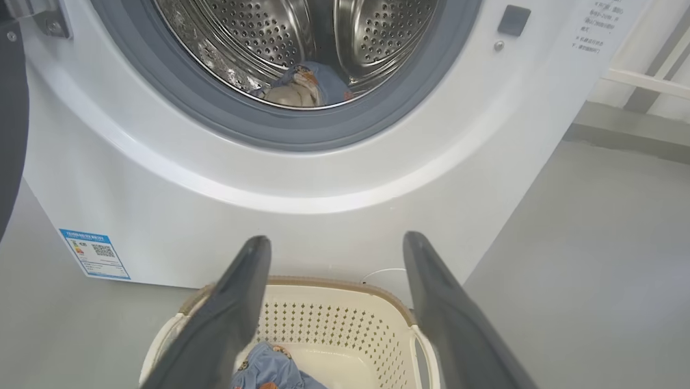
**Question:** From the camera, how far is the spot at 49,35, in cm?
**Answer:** 27.5 cm

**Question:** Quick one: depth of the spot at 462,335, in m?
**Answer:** 0.076 m

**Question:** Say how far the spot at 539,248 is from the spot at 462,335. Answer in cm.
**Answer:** 76.9 cm

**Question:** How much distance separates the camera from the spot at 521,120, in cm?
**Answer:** 31.7 cm

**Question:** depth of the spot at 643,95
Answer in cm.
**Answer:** 123.0 cm

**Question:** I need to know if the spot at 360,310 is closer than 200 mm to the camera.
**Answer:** no

